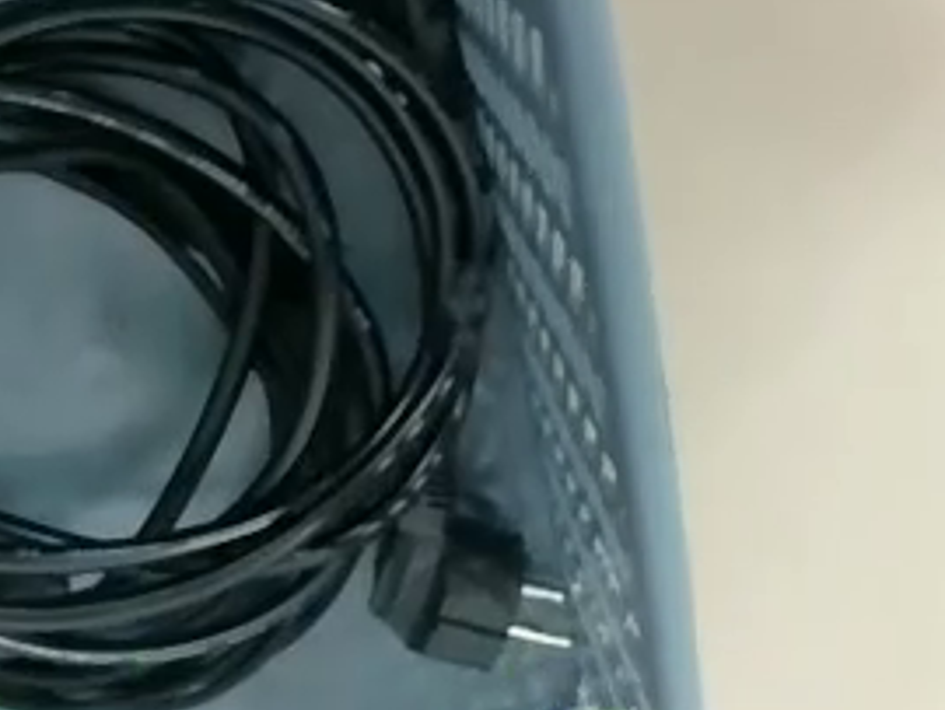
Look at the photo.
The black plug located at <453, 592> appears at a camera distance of thirty-one centimetres.
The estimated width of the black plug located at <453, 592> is four centimetres.
